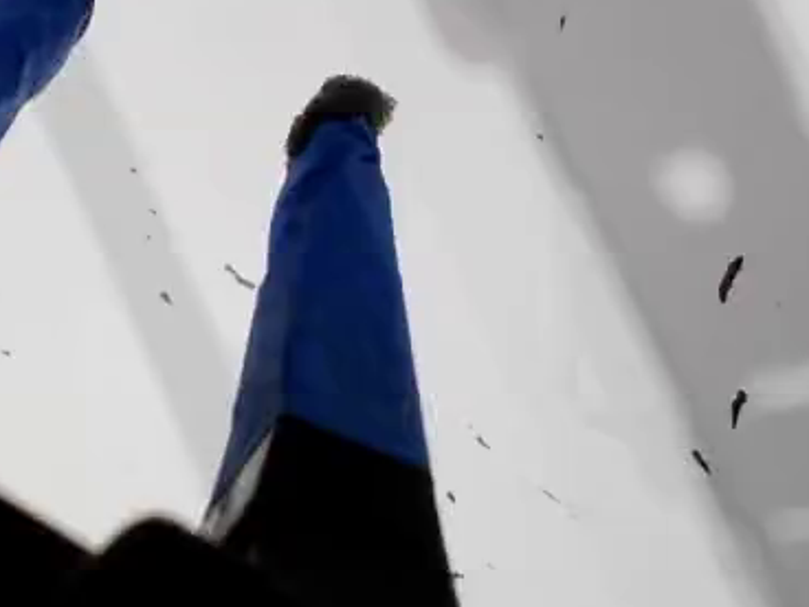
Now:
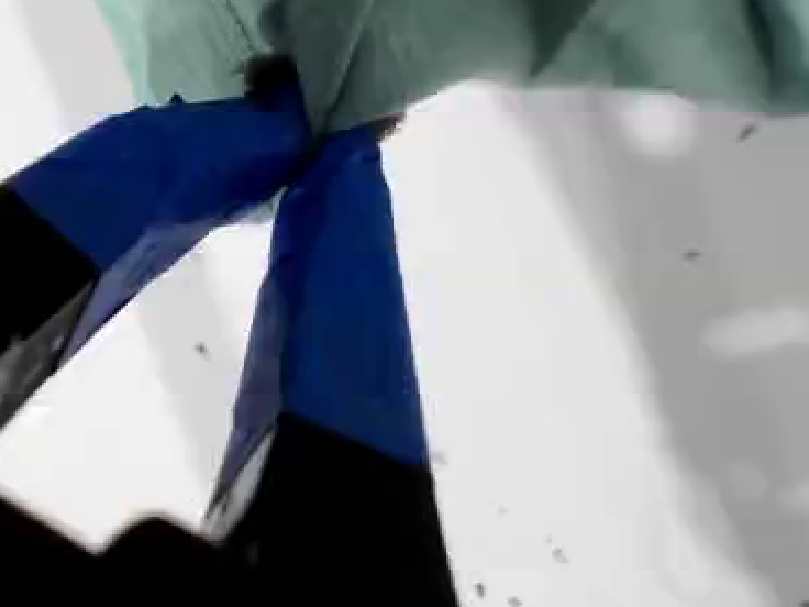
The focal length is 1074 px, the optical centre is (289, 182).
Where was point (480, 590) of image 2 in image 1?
hidden
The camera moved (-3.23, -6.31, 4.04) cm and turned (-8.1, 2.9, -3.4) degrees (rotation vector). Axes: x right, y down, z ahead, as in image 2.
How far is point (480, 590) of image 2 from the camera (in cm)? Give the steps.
Same point in image 1: hidden, so can't triangulate
Depth by eye ~ 30.0 cm
